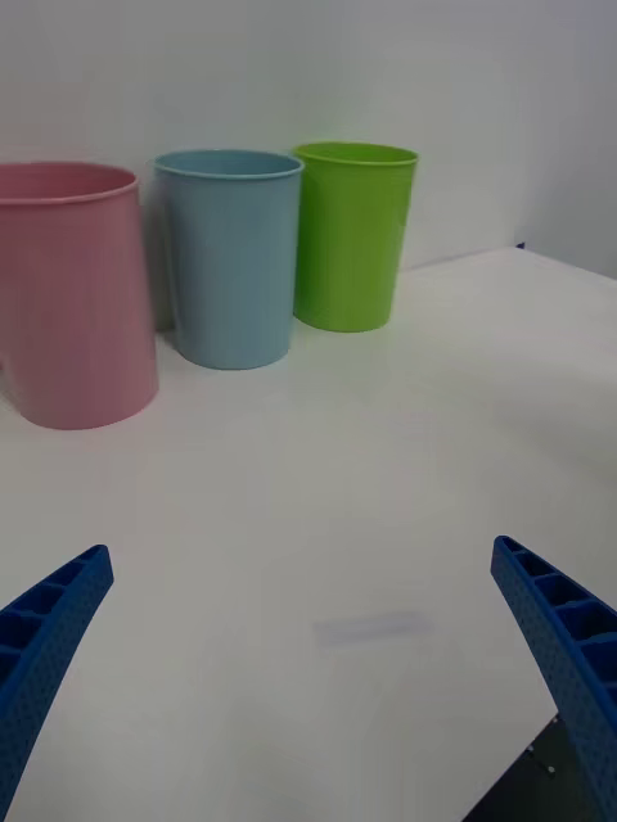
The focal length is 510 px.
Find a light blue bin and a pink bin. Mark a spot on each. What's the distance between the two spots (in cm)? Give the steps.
Light blue bin: pixel (232, 238), depth ~ 52.3 cm
Pink bin: pixel (76, 324), depth ~ 44.9 cm
Difference across the image ~ 16.4 cm
Depth difference = 52.3 - 44.9 = 7.4 cm
Distance = sqrt(difference across the image**2 + depth difference**2) = sqrt(16.4**2 + 7.4**2) = 18.0 cm
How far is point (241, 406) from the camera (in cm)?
55.8
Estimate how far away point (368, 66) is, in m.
0.667
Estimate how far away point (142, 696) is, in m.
0.299
